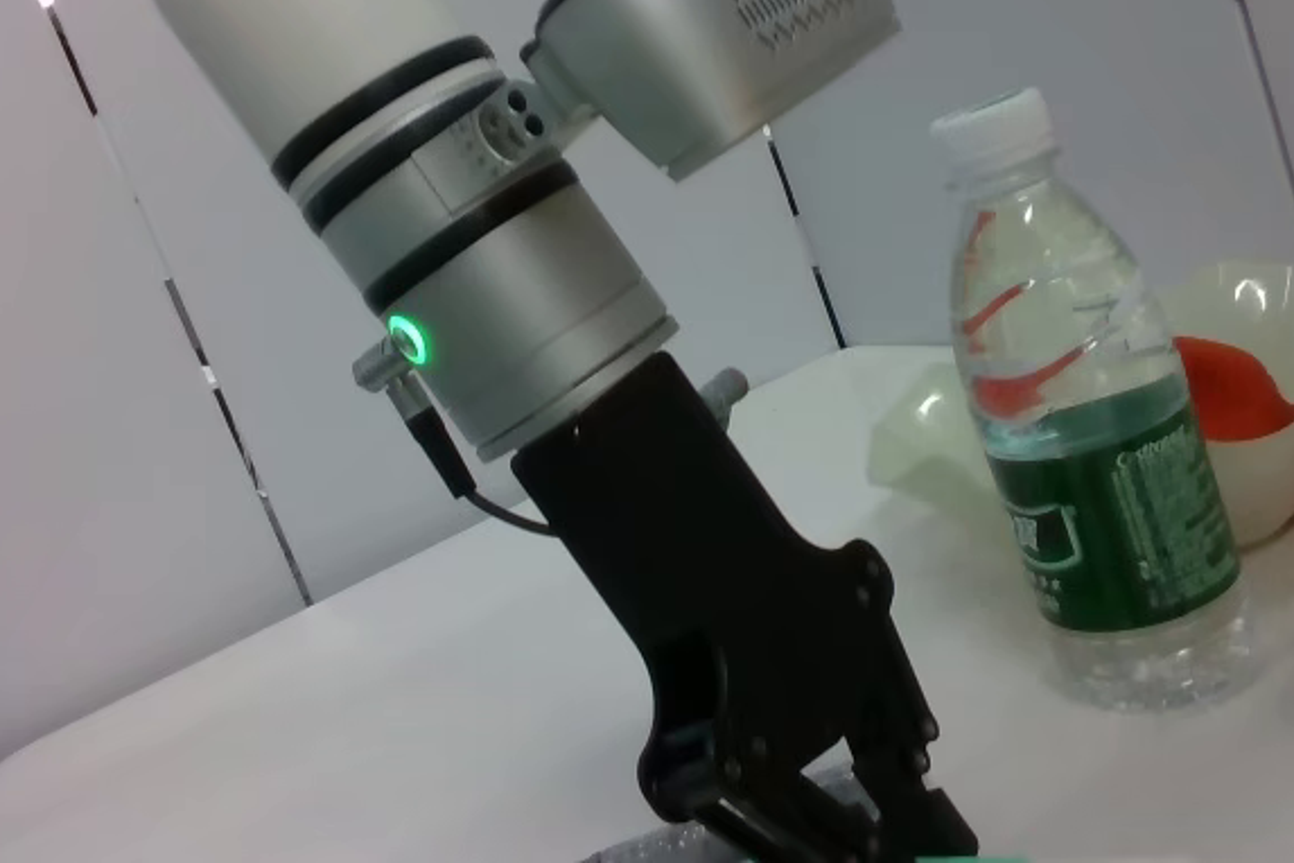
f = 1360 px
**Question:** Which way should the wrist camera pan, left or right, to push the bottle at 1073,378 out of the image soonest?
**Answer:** Left

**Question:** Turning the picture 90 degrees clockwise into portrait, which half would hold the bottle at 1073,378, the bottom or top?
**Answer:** Bottom

